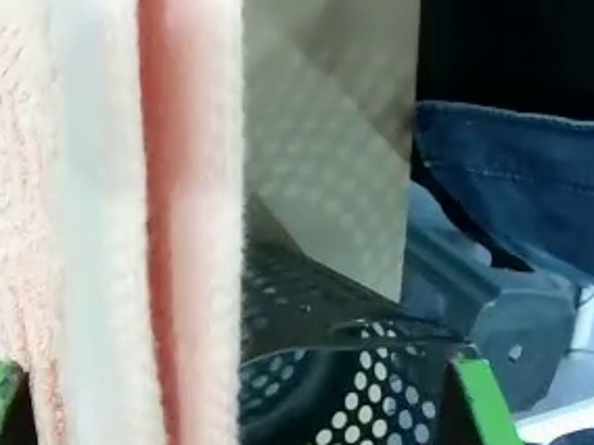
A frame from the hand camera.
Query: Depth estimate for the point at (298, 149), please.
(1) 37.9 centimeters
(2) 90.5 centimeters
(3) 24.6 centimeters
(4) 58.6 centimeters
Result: 4
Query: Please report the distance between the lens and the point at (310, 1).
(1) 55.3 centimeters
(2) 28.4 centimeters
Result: 1
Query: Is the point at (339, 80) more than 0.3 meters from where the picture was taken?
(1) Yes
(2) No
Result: 1
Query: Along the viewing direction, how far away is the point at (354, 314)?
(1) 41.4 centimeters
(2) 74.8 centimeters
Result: 1
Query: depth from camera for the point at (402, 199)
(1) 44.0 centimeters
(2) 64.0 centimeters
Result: 2
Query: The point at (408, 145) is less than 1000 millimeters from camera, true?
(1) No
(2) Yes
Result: 2
